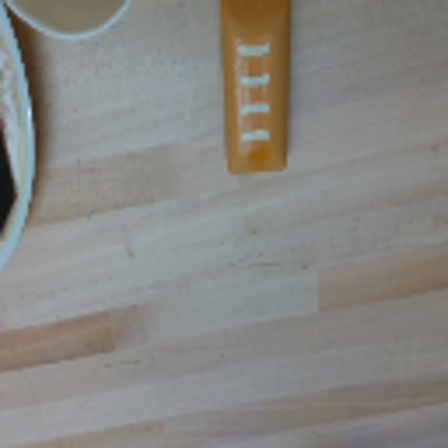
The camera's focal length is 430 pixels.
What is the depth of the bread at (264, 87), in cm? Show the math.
Physical span ≈ 4.5 cm
Edges: (225, 87), (288, 87)
Apparent span = 288 − 225 = 63 px
Distance from the camera = focal length × physical span / apparent span = 430 × 4.5 / 63 = 30.7 cm
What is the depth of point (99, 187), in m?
0.356
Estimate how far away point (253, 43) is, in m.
0.292
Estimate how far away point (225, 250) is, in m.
0.378
